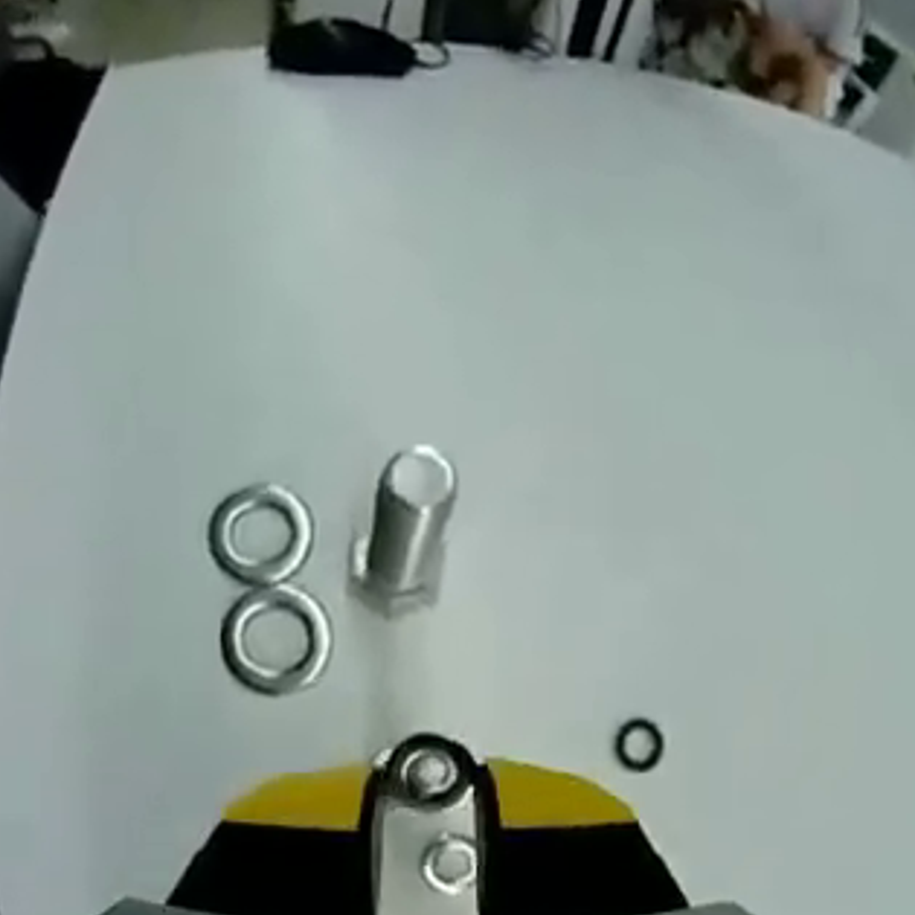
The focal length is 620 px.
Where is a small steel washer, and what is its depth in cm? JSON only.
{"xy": [265, 495], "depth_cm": 21.6}
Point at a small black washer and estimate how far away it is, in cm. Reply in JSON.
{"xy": [640, 742], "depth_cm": 18.8}
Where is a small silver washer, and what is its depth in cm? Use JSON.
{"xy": [448, 864], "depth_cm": 16.6}
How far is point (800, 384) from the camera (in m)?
0.277
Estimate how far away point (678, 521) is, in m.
0.229
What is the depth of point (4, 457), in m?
0.214
